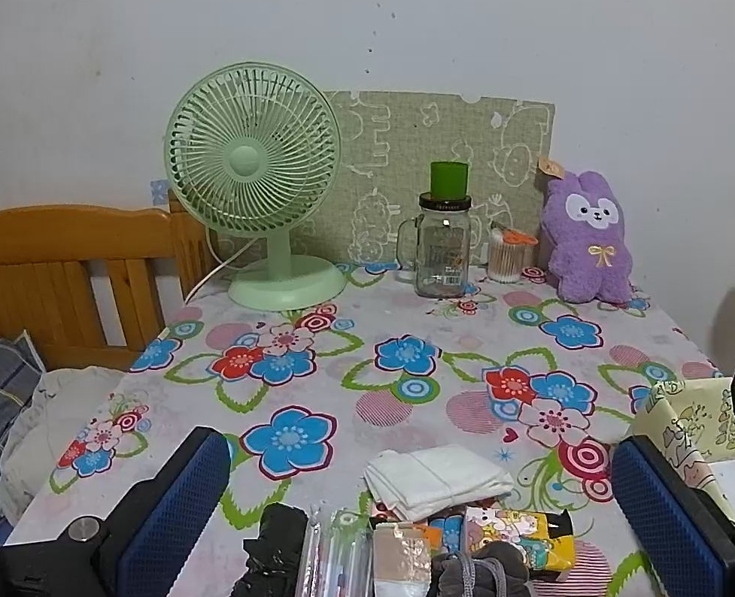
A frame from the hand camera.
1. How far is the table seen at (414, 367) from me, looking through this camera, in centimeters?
49.2 centimeters
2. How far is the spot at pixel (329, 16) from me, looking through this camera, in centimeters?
62.0 centimeters
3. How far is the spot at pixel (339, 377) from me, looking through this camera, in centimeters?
47.6 centimeters
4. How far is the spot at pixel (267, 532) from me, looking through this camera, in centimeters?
26.1 centimeters
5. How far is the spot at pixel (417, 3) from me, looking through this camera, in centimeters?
60.3 centimeters
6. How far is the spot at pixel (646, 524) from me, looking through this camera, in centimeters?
8.5 centimeters
